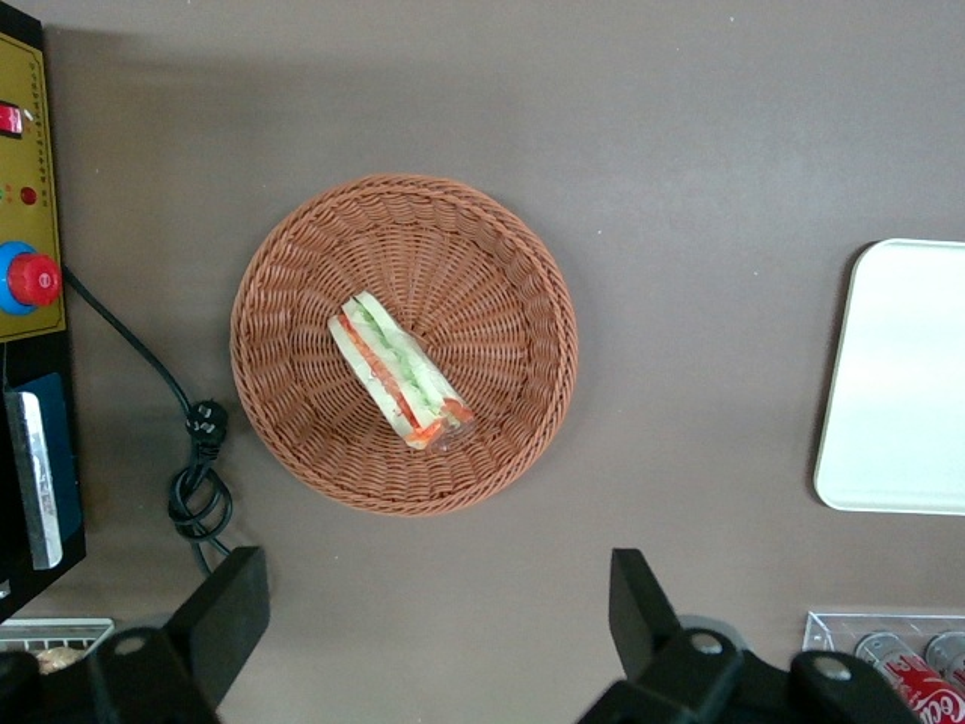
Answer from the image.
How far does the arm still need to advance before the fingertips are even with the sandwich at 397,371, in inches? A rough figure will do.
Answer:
12
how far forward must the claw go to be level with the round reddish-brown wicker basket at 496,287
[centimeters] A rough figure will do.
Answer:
38
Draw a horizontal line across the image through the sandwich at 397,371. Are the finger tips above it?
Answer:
no
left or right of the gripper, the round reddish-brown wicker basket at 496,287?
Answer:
right
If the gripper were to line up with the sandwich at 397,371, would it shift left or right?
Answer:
left
